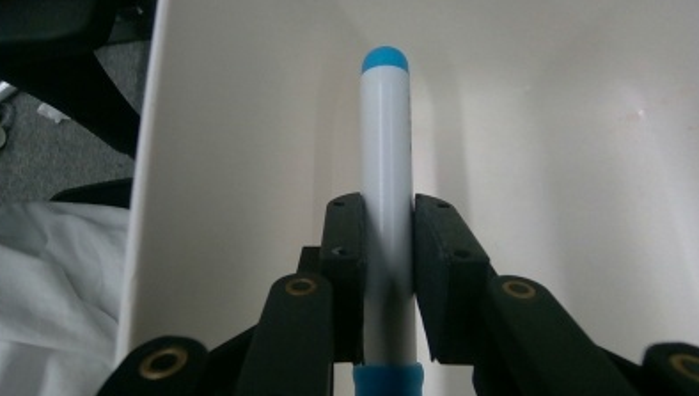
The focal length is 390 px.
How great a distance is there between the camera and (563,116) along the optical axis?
7.53 inches

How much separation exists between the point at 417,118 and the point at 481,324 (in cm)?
15.1

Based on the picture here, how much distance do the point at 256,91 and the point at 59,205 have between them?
36.1 cm

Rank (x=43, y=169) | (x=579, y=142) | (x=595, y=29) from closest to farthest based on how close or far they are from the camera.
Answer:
(x=595, y=29), (x=579, y=142), (x=43, y=169)

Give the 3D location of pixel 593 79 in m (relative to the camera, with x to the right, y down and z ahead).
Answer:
(0.119, -0.058, 0.186)

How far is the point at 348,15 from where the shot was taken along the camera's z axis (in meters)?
0.157

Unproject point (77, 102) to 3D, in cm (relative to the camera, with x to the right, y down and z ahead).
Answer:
(-25.9, -9.1, 36.4)

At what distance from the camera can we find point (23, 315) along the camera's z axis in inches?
10.67

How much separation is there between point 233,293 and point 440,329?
0.143 ft

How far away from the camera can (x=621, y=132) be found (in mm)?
184

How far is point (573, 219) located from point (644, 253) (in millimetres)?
31

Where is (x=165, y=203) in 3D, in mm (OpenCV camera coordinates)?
(-34, 1, 70)

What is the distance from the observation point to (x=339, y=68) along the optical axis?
166mm

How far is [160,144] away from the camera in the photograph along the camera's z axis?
0.070m

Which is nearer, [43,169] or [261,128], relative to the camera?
[261,128]

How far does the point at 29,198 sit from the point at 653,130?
1.364 meters

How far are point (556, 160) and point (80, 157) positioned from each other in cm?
123.3

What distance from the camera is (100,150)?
1070 millimetres

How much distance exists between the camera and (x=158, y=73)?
71 millimetres

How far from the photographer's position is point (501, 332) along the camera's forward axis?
6.1cm

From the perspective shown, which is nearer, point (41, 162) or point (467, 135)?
point (467, 135)

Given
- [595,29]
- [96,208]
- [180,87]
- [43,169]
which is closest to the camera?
[180,87]

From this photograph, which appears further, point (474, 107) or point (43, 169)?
point (43, 169)
